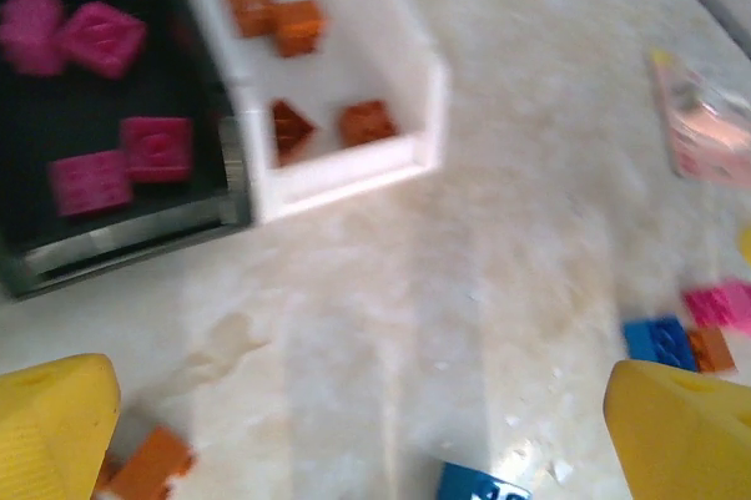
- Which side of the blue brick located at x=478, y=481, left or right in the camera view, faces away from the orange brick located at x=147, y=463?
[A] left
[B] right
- [B]
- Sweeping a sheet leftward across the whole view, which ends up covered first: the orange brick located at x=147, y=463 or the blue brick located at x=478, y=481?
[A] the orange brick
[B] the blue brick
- [B]
